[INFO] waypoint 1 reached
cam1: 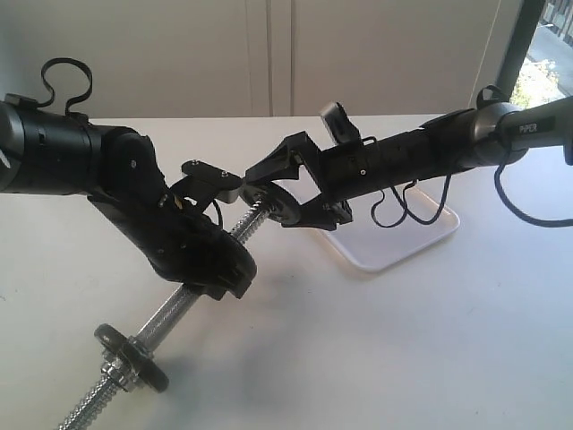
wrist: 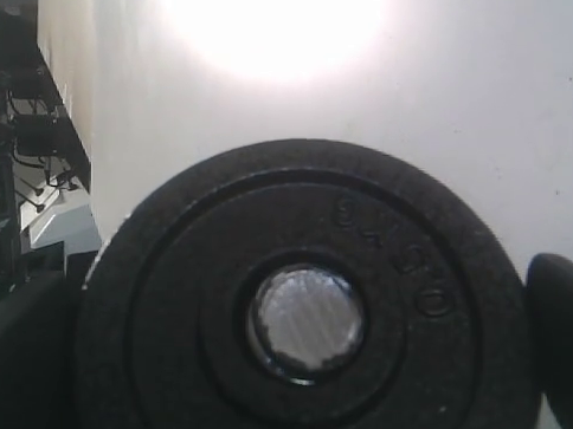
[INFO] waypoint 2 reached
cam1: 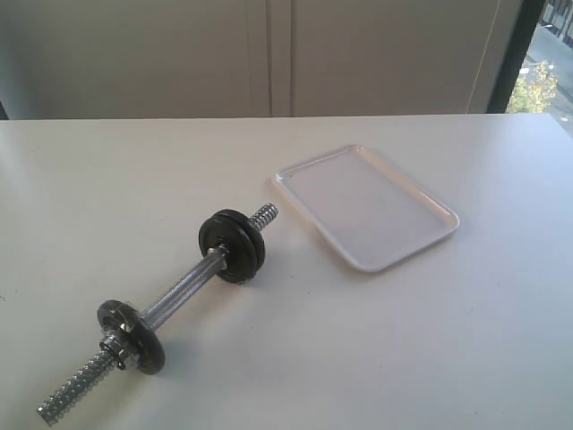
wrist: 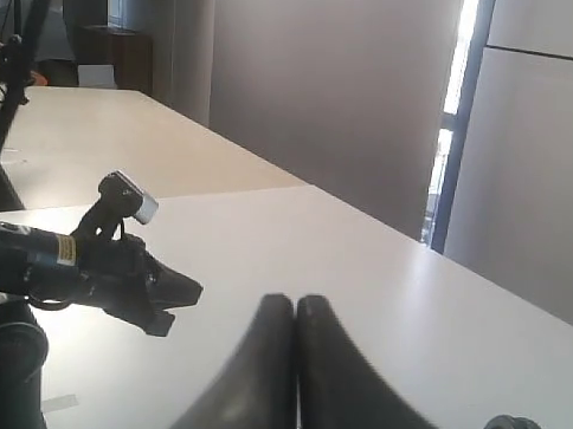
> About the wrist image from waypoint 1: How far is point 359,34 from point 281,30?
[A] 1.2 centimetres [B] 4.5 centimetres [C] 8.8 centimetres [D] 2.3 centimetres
C
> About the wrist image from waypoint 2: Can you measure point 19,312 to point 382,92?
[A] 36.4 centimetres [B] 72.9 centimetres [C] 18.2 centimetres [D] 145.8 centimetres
D
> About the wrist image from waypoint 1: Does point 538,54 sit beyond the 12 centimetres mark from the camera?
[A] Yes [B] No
A
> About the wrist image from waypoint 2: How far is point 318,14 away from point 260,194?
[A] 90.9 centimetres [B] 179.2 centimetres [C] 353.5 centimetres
A
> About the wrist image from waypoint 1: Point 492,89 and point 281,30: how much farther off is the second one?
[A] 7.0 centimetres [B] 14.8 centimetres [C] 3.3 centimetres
B
